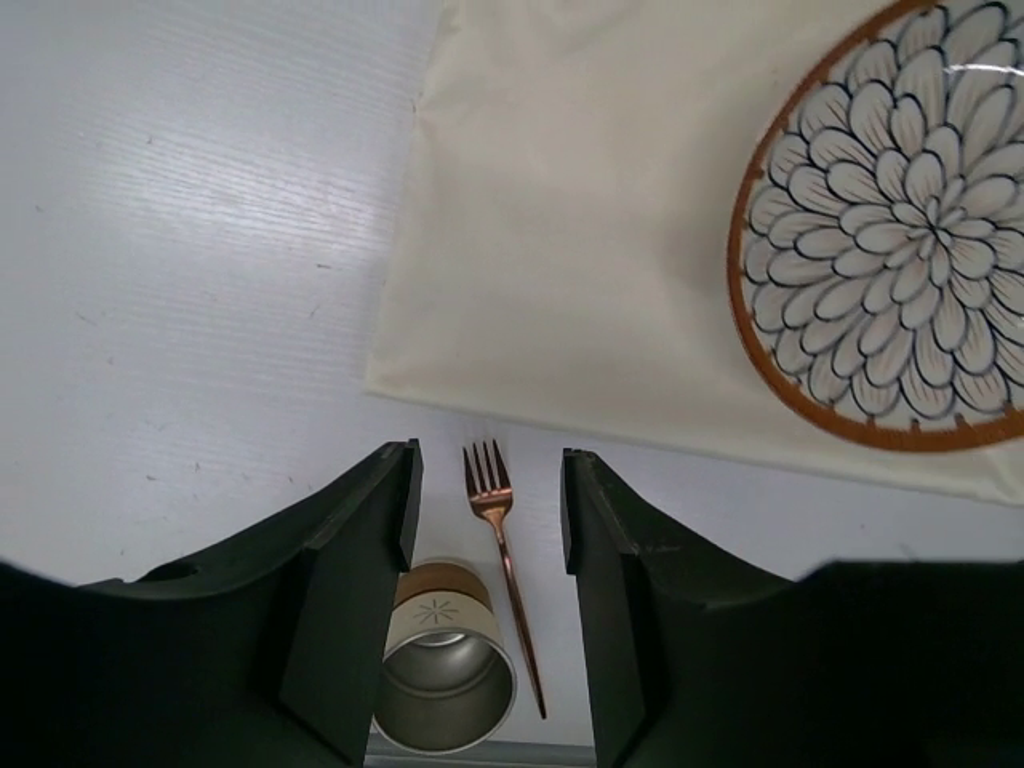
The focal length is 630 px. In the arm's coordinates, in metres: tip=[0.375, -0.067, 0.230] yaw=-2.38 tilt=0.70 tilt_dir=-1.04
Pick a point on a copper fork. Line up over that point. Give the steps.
Copper fork: pixel (504, 546)
Where the gripper would land: (435, 342)
Error right in the picture ≈ 0.040 m
Error up in the picture ≈ -0.129 m
Picture right, in the arm's axes = (cos(yaw), sin(yaw)) = (cos(-2.38), sin(-2.38)) = (-0.724, -0.690)
Picture up, in the arm's axes = (-sin(yaw), cos(yaw)) = (0.690, -0.724)
Move = error right × picture right + error up × picture up = 0.040 × (-0.724, -0.690) + (-0.129) × (0.690, -0.724) = (-0.118, 0.066) m
New position = tip + move = (0.375, -0.067) + (-0.118, 0.066) = (0.257, -0.001) m
Length of the move = √((-0.118)² + 0.066²) = 0.135 m
Already lined up (within 0.02 m)? 0.135 ≥ 0.02, so no
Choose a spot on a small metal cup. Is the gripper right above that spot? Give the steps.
Small metal cup: pixel (445, 666)
Where the gripper would land: (435, 342)
Error right in the picture ≈ 0.000 m
Error up in the picture ≈ -0.196 m
Picture right, in the arm's axes = (cos(yaw), sin(yaw)) = (cos(-2.38), sin(-2.38)) = (-0.724, -0.690)
Picture up, in the arm's axes = (-sin(yaw), cos(yaw)) = (0.690, -0.724)
Move = error right × picture right + error up × picture up = 0.000 × (-0.724, -0.690) + (-0.196) × (0.690, -0.724) = (-0.135, 0.142) m
New position = tip + move = (0.375, -0.067) + (-0.135, 0.142) = (0.240, 0.075) m
Length of the move = √((-0.135)² + 0.142²) = 0.196 m
Lined up (within 0.02 m)? 0.196 ≥ 0.02, so no
